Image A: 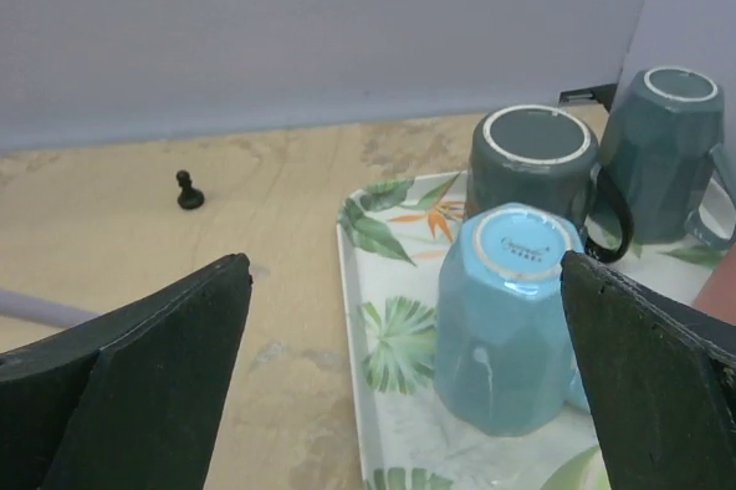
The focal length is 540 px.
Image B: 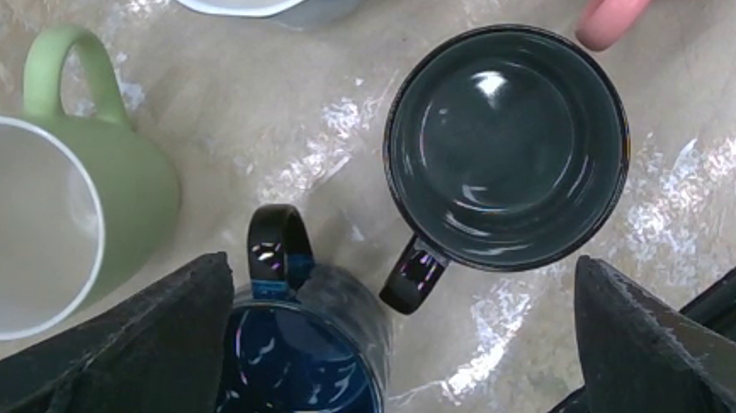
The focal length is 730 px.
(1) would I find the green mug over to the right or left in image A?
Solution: right
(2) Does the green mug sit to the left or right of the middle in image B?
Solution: left
